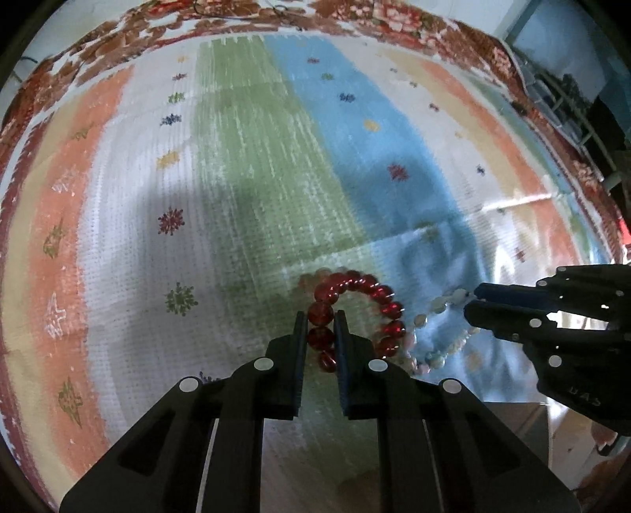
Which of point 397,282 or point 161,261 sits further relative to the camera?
point 397,282

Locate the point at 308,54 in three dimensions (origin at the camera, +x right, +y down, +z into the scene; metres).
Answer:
(-0.016, -0.313, 0.269)

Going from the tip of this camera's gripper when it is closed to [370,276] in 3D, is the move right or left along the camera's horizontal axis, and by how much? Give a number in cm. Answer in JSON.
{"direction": "right", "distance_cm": 3.3}

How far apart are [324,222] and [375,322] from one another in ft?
0.256

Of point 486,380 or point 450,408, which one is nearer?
point 450,408

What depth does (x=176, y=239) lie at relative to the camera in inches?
5.70

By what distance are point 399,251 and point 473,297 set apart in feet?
0.217

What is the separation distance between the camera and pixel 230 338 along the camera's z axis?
0.133 metres

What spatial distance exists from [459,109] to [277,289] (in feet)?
1.327

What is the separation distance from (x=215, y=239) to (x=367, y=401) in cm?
13.4

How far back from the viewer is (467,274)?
0.602 ft

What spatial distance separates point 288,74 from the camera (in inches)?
9.27

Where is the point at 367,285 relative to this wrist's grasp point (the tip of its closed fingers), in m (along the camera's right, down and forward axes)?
(0.031, -0.019, 0.022)

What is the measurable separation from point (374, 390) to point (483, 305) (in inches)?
3.59

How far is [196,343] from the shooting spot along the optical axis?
0.127m

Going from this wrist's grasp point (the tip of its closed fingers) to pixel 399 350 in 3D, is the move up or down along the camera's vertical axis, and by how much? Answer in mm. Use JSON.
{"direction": "down", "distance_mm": 25}

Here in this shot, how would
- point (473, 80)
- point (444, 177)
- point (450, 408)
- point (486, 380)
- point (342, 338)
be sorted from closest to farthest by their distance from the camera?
point (450, 408) < point (342, 338) < point (486, 380) < point (444, 177) < point (473, 80)

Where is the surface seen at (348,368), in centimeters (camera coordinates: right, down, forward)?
(1.0, 3.7, 7.7)

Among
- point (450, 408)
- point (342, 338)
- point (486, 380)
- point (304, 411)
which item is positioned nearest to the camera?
point (450, 408)

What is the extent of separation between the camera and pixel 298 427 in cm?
12.4

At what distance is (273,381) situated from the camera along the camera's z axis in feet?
0.240

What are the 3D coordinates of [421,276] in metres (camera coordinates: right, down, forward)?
(0.078, 0.012, 0.173)

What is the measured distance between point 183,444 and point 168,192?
17.0cm

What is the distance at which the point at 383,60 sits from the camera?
311mm

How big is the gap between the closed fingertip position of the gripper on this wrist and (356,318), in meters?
0.035

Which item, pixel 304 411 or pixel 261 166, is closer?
pixel 304 411

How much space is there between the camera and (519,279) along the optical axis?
19.9cm
